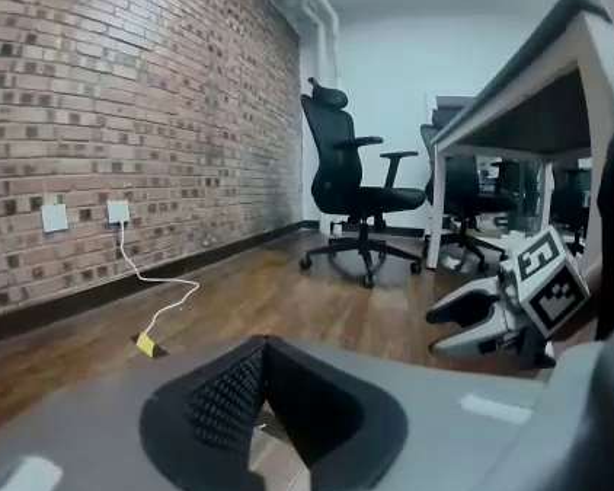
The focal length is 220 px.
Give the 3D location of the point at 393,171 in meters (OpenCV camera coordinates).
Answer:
(0.577, -0.473, 1.378)

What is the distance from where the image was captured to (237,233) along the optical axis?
1474mm

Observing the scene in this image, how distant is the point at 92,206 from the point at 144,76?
2.112ft

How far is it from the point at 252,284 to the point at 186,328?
0.41m

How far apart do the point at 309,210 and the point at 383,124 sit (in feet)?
3.95

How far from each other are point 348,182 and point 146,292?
1.17 meters

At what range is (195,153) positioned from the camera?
1027 millimetres

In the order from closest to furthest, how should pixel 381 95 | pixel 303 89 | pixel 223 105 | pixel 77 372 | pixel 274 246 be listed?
pixel 77 372, pixel 223 105, pixel 274 246, pixel 381 95, pixel 303 89

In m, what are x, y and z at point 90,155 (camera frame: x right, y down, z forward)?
(-0.797, -0.334, 0.531)

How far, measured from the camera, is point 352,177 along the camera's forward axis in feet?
4.29

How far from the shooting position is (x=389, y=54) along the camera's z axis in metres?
1.75

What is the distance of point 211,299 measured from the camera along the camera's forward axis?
2.755 feet

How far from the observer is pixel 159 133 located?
0.79 m

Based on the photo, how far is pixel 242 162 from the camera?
141.6 cm

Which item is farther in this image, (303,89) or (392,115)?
(303,89)

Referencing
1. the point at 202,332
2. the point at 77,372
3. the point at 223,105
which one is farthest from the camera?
the point at 223,105

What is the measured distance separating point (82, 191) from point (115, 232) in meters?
0.22

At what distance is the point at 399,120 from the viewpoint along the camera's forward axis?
1.91m

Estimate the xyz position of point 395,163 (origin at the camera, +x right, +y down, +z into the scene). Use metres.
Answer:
(0.585, -0.516, 1.358)

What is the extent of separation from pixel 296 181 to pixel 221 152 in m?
1.16

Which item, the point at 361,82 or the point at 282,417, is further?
the point at 361,82

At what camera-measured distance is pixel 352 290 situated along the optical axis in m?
1.01
